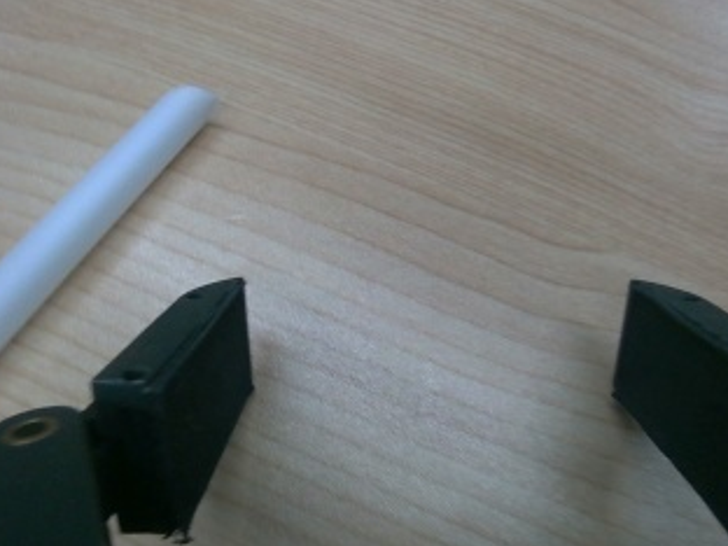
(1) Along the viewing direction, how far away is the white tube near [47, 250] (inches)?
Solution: 4.5 in.
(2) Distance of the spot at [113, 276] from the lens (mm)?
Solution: 118 mm.
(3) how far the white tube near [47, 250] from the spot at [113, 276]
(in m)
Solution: 0.014 m.
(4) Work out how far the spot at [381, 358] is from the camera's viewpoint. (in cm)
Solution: 10.7 cm.
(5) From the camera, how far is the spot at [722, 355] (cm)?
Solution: 6.4 cm.
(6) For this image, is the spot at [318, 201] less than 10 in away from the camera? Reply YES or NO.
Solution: YES.
